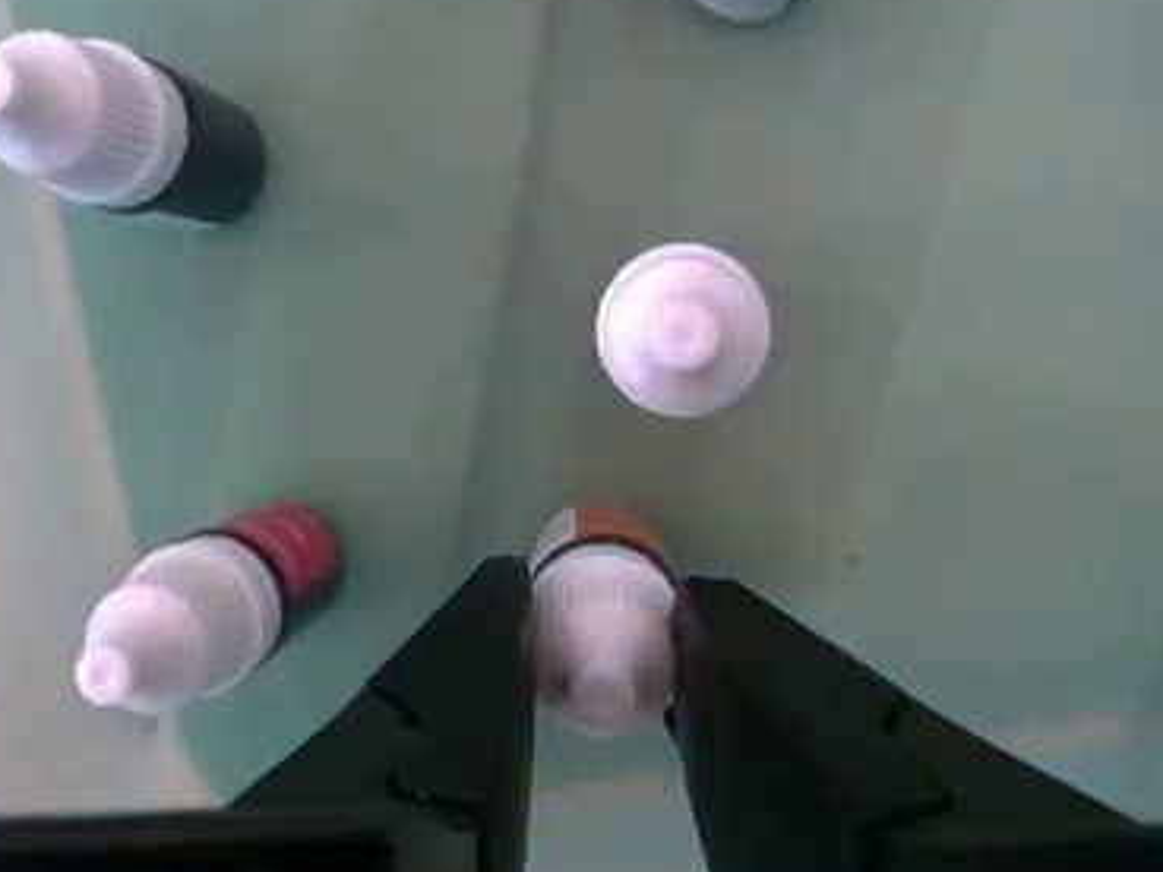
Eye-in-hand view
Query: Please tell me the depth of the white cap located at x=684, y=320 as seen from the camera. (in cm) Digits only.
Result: 9.7
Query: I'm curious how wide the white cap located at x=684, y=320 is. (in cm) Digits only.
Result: 1.7
